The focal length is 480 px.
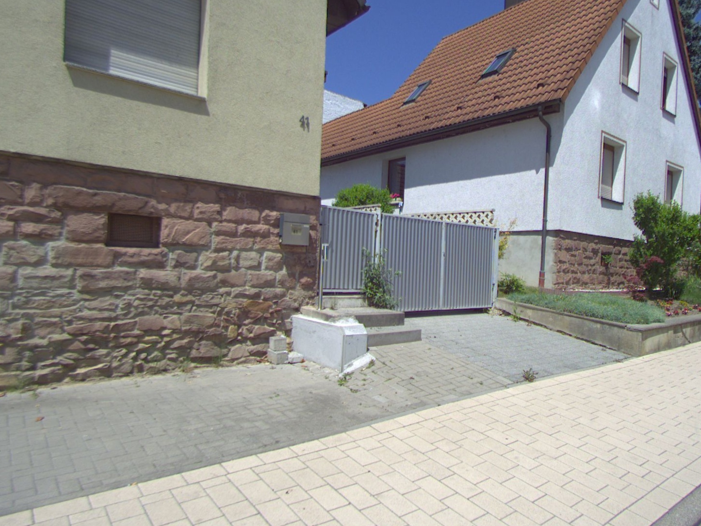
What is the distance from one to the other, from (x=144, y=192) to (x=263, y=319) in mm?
1927

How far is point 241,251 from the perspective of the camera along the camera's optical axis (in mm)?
5775

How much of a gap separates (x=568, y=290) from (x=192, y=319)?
6.73m

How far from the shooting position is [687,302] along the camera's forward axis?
9773 mm

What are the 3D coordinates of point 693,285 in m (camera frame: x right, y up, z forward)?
(7.85, -0.49, 10.41)

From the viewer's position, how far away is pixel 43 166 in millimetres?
4638

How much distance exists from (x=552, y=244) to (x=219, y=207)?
284 inches

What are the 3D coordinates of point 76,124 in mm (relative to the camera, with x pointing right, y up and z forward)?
(-2551, 1241, 4740)

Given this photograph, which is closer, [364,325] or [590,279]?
[364,325]

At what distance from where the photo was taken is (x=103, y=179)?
16.1ft

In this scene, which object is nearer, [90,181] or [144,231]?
[90,181]

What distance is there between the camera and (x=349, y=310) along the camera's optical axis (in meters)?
6.20

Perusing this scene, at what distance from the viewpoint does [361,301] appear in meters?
6.84

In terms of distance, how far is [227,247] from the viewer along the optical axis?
567cm

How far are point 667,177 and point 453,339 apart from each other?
10.2 metres

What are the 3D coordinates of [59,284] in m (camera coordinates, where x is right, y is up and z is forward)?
(-2.72, -0.20, 4.76)

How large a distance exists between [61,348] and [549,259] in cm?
871

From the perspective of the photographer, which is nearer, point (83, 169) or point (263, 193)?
point (83, 169)

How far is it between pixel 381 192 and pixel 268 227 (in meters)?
7.77

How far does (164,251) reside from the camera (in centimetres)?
527

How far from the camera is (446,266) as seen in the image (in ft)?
25.9

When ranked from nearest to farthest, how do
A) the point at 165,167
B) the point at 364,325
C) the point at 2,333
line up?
the point at 2,333, the point at 165,167, the point at 364,325

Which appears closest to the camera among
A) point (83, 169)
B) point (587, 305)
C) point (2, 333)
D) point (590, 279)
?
point (2, 333)
